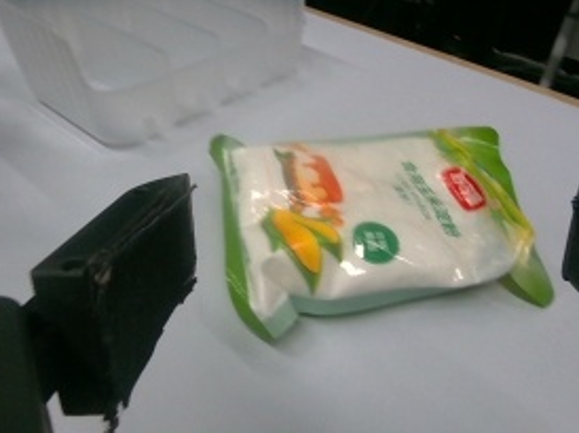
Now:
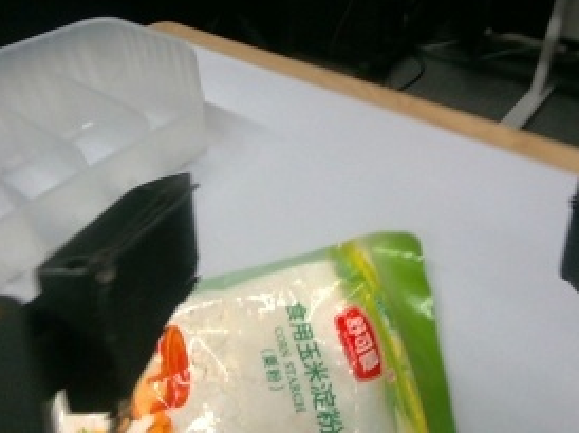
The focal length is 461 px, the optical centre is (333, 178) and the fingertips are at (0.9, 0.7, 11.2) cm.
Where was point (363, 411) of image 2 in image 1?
[474, 226]
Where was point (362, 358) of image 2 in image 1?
[467, 197]
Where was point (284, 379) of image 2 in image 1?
[411, 200]
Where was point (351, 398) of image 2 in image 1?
[463, 219]
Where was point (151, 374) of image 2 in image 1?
[312, 181]
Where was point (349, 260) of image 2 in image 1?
[445, 141]
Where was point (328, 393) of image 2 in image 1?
[445, 214]
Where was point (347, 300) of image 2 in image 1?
[449, 163]
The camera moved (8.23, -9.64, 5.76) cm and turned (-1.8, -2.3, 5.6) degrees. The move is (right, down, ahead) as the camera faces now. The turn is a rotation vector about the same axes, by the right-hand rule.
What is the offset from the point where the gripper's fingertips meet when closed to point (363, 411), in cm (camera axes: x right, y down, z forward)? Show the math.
In image 1: (474, 226)
Lens distortion: small
Corrected for the turn = (474, 226) rotated by (1.8, 2.3, -5.6) degrees = (497, 197)
Parallax in y = 197 − 411 = -214 px
Pixels from centre = 197 − 178 = 19 px
Depth = (focal length × move down − pixels from centre × move ahead) / parallax = (461 × (-9.64) − 19 × 5.76) / (-214) = (-4444.04 − 109.44) / (-214) = -4553.48 / (-214) = 21.3 cm
Right of the camera = (x − centre x) × depth / focal length = (363 − 333) × 21.3 / 461 = 1.4 cm
Down from the camera = (y − centre y) × depth / focal length = (411 − 178) × 21.3 / 461 = 10.8 cm
Offset = (right, down, depth) − fingertips = (1.4, 10.8, 21.3) − (0.9, 0.7, 11.2) = (0.5, 10.1, 10.1) cm
Between the fingers? no
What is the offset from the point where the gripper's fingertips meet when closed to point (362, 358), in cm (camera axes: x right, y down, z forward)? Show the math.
In image 1: (467, 197)
Lens distortion: small
Corrected for the turn = (467, 197) rotated by (1.8, 2.3, -5.6) degrees = (488, 168)
Parallax in y = 168 − 358 = -190 px
Pixels from centre = 168 − 178 = -10 px
Depth = (focal length × move down − pixels from centre × move ahead) / parallax = (461 × (-9.64) − (-10) × 5.76) / (-190) = (-4444.04 − (-57.6)) / (-190) = -4386.44 / (-190) = 23.1 cm
Right of the camera = (x − centre x) × depth / focal length = (362 − 333) × 23.1 / 461 = 1.5 cm
Down from the camera = (y − centre y) × depth / focal length = (358 − 178) × 23.1 / 461 = 9.0 cm
Offset = (right, down, depth) − fingertips = (1.5, 9.0, 23.1) − (0.9, 0.7, 11.2) = (0.6, 8.3, 11.9) cm
Between the fingers? no
